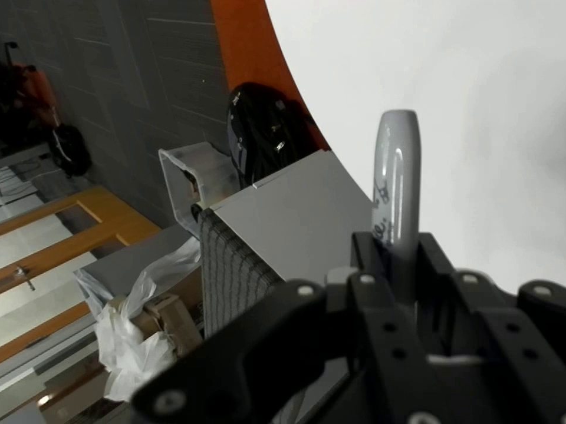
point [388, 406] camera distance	0.2 ft.
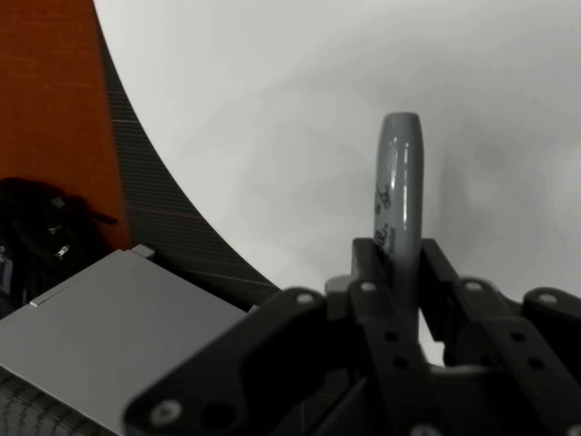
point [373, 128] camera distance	1.0 ft.
